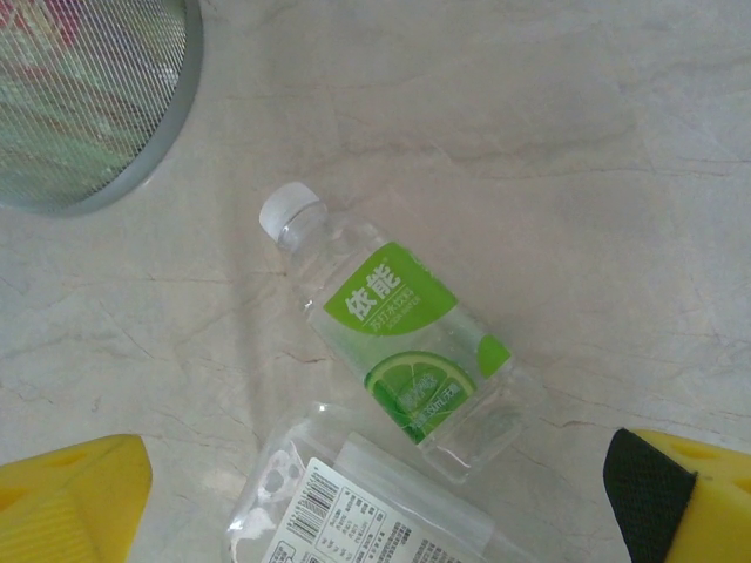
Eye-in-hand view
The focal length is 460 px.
<question>Tell me whether the green-labelled bottle seen at (406,352) is left or right of the end effector.</question>
<answer>right</answer>
<question>how far the white-labelled bottle seen at (352,522) from gripper fingers
[centimetres] Number only.</question>
<answer>12.5</answer>
<question>How far should I advance the hand so its fingertips are level with the green-labelled bottle seen at (406,352)? [centimetres] Number only.</question>
<answer>9.2</answer>
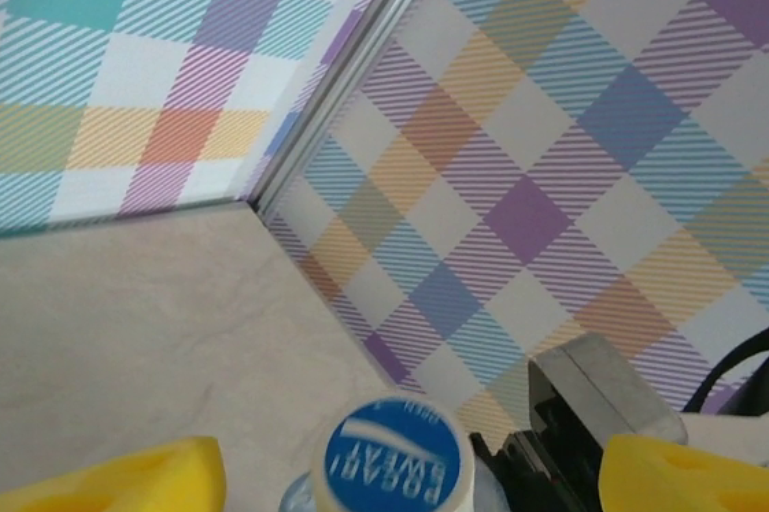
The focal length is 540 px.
<question>how far the cap seen at (395,471) from gripper fingers
[centimetres] Number only.</question>
<answer>1.0</answer>
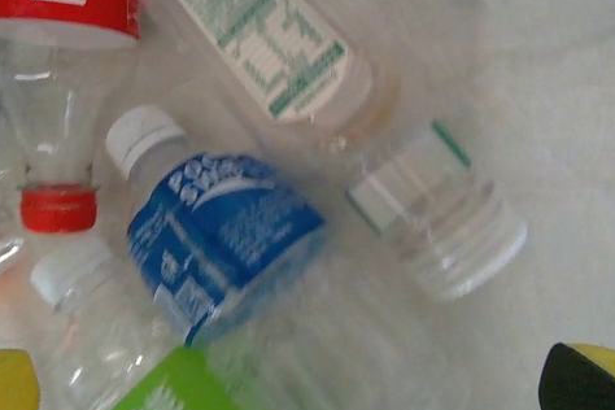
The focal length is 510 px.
<question>how far the blue-label bottle seen at (216,239) from gripper fingers
[centimetres] Number only.</question>
<answer>7.7</answer>
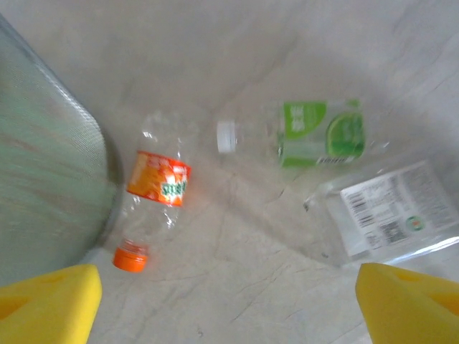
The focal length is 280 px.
<question>how far the green bottle seen at (315,132) from gripper fingers
[centimetres] Number only.</question>
<answer>19.7</answer>
